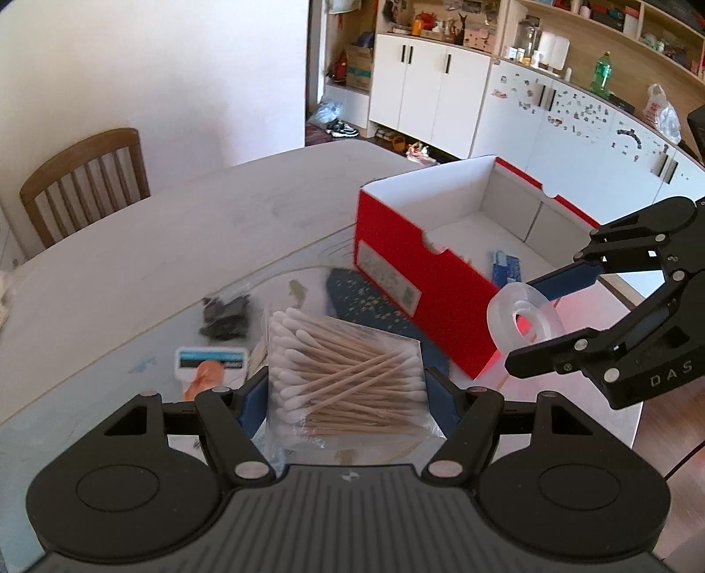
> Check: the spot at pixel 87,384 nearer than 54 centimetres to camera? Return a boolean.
true
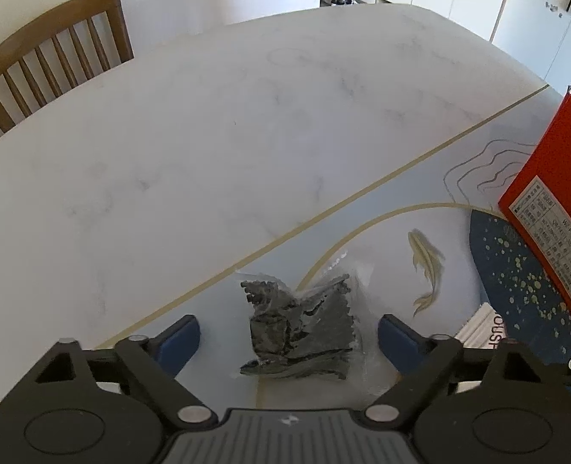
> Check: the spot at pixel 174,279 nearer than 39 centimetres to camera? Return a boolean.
true
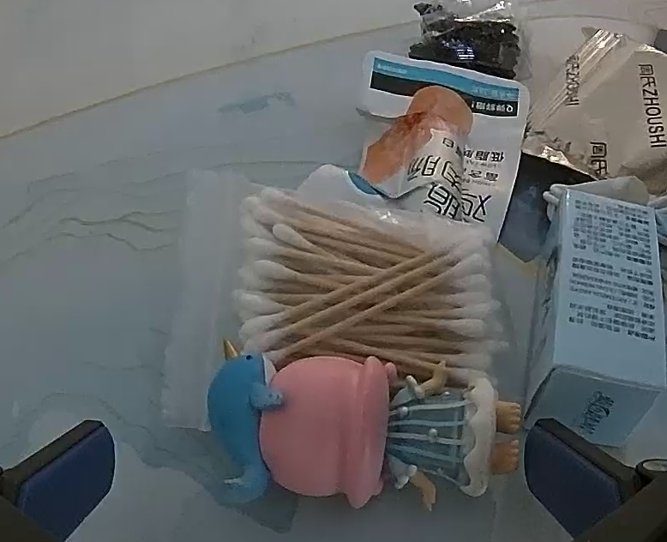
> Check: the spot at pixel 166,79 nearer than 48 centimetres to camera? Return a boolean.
true
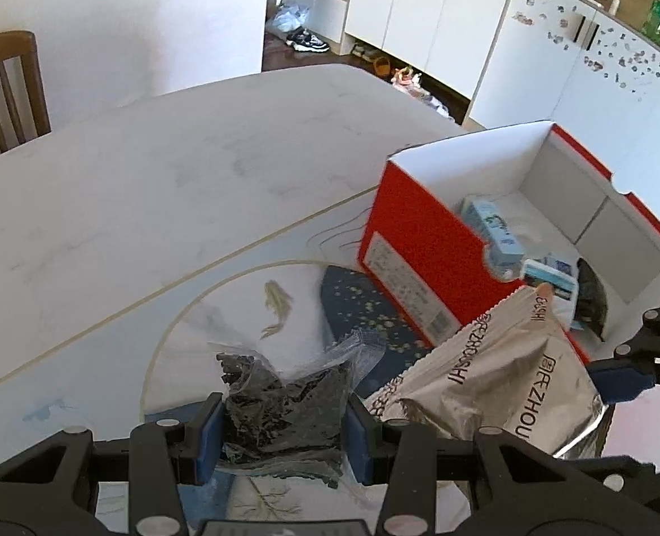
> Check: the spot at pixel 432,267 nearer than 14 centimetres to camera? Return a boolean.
false
